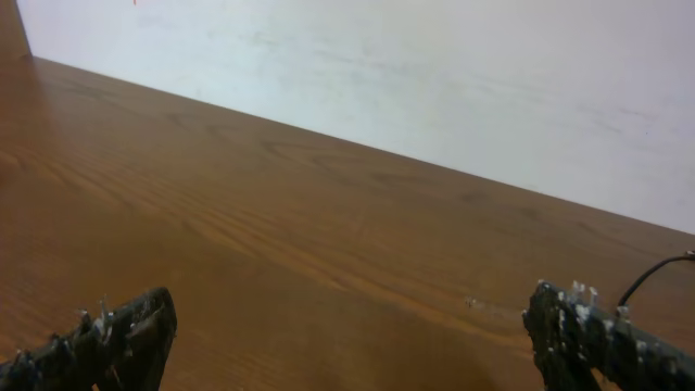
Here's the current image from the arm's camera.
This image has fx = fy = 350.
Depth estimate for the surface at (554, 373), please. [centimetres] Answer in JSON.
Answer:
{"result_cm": 8.4}
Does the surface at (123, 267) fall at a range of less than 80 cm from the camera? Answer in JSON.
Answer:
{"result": true}
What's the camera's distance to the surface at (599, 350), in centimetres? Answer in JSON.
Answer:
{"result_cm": 6.9}
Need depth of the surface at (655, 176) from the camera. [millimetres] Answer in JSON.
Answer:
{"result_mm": 508}
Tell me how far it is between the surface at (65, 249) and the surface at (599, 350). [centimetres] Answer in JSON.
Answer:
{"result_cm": 41.1}
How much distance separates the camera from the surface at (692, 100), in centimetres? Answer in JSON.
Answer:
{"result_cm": 45.7}
